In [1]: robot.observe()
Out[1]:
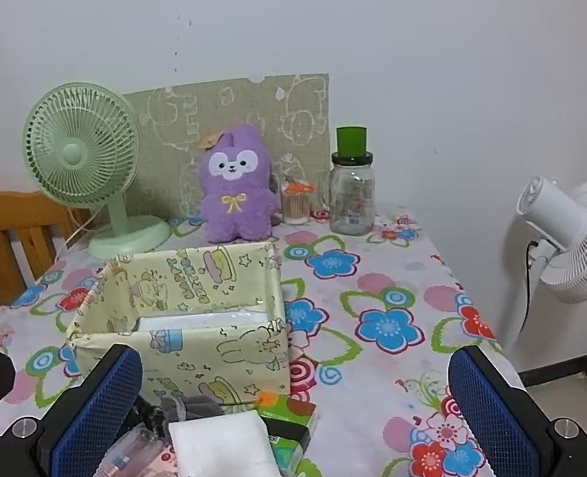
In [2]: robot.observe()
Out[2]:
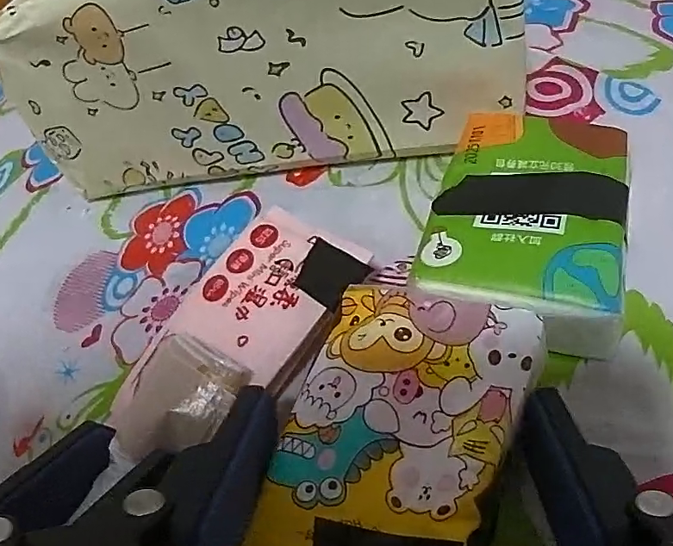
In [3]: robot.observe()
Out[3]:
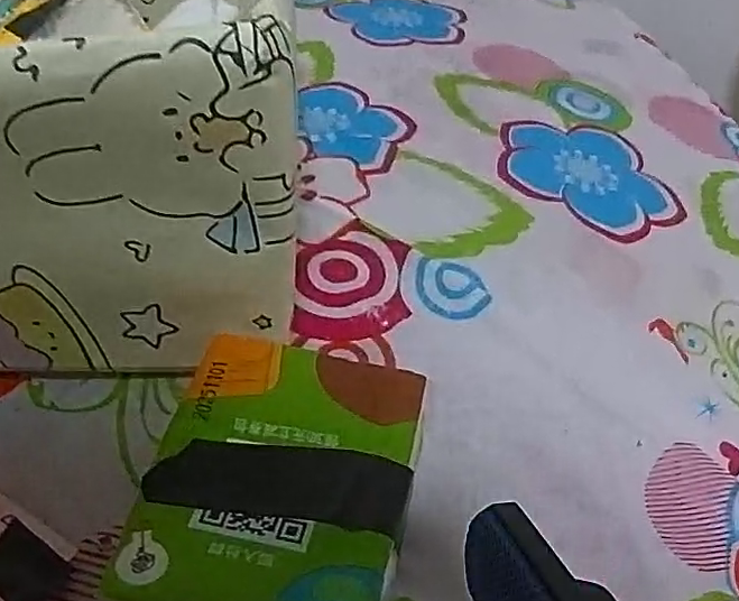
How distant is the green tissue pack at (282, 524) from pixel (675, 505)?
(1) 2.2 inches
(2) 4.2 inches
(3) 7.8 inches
2
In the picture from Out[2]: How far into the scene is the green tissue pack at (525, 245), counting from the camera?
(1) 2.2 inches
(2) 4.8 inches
2
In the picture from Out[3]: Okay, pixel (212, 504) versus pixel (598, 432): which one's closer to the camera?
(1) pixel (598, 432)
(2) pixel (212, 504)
2
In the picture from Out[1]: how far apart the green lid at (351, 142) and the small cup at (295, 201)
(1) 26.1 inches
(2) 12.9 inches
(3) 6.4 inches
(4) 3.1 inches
3
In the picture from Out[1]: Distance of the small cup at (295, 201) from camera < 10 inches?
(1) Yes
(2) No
2
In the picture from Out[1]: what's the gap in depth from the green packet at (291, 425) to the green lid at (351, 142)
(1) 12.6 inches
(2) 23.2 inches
1
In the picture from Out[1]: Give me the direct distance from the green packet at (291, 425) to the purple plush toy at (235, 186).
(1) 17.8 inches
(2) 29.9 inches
1
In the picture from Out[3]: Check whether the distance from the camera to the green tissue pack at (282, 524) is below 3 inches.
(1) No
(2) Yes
1
